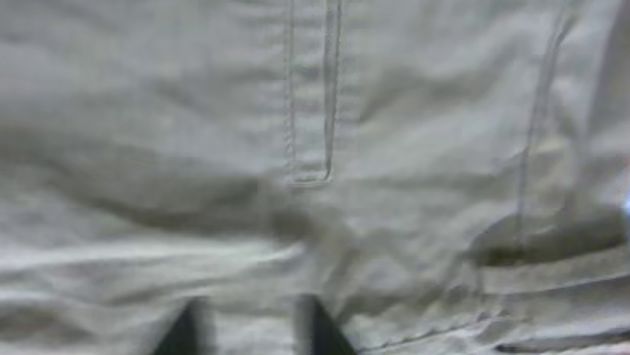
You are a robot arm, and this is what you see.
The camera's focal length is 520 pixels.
Q1. depth of the spot at pixel (x=525, y=331)
Use meters. Number only.
A1. 0.249

Q2. How far into the scene is the spot at pixel (x=186, y=18), counting from the camera? Use meters. Number only.
A2. 0.175

Q3. Less than 0.5 m between the lens and the spot at pixel (x=80, y=285)?
A3. yes

Q4. What is the depth value of the spot at pixel (x=224, y=163)? Use meters. Number only.
A4. 0.205

Q5. The spot at pixel (x=330, y=239) — depth? Use meters. Number only.
A5. 0.224

Q6. Between the spot at pixel (x=80, y=285) and the spot at pixel (x=330, y=239), what's the distance? Use meters. Number only.
A6. 0.112

Q7. What is the distance between the spot at pixel (x=573, y=210) and the spot at pixel (x=525, y=331), measured point to point? Use meters. Number only.
A7. 0.061

Q8. What is the direct line distance between the spot at pixel (x=186, y=18) and the spot at pixel (x=224, y=163)? Use meters. Number only.
A8. 0.059

